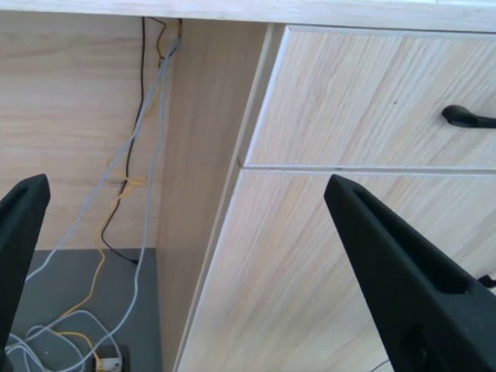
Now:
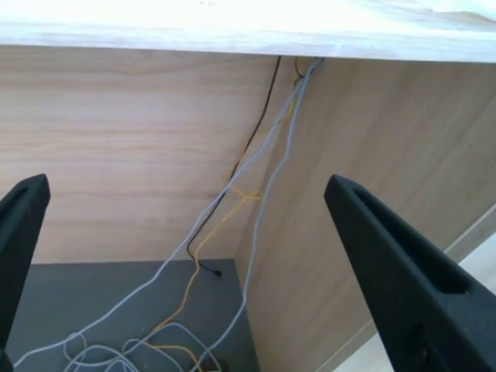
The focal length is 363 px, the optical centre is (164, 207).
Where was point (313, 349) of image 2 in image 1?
[178, 337]
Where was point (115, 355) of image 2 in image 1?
[16, 341]
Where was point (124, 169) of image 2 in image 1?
[18, 155]
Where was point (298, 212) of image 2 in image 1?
[173, 198]
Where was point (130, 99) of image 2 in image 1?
[2, 82]
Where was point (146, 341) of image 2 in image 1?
[51, 328]
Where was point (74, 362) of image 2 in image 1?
out of view
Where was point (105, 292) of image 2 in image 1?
hidden
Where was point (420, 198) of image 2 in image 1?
[212, 177]
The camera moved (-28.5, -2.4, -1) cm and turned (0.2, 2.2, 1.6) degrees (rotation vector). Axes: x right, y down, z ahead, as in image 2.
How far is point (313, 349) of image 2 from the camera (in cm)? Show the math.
Match in image 1: (178, 337)
Lens distortion: small
Without the rotation = (178, 337) rotated by (-0.2, -2.2, -1.6) degrees = (168, 338)
Disparity in x = 168 - 313 = -145 px
Pixels from centre = 168 - 164 = 4 px
Depth = (focal length * move right - pixels from centre * move ahead) / disparity = (363 * (-28.5) - 4 * (-1)) / (-145) = (-10345.5 - (-4)) / (-145) = -10341.5 / (-145) = 71.3 cm
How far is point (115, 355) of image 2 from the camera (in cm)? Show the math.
Match in image 1: (16, 341)
Lens distortion: small
Without the rotation = (16, 341) rotated by (-0.2, -2.2, -1.6) degrees = (3, 349)
Disparity in x = 3 - 115 = -112 px
Pixels from centre = 3 - 164 = -161 px
Depth = (focal length * move right - pixels from centre * move ahead) / disparity = (363 * (-28.5) - (-161) * (-1)) / (-112) = (-10345.5 - 161) / (-112) = -10506.5 / (-112) = 93.8 cm
